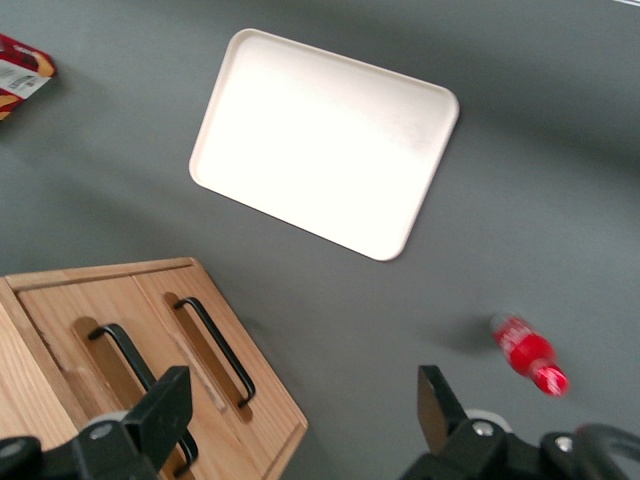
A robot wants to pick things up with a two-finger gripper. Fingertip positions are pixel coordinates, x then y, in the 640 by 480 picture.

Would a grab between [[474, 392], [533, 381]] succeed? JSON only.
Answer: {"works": false, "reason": "finger_hits_object"}

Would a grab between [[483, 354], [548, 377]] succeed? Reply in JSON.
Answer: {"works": false, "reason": "finger_hits_object"}

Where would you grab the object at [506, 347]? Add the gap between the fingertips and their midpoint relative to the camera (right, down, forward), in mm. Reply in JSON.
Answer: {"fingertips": [[517, 379], [569, 374]], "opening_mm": 50, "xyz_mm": [229, 144, 401]}

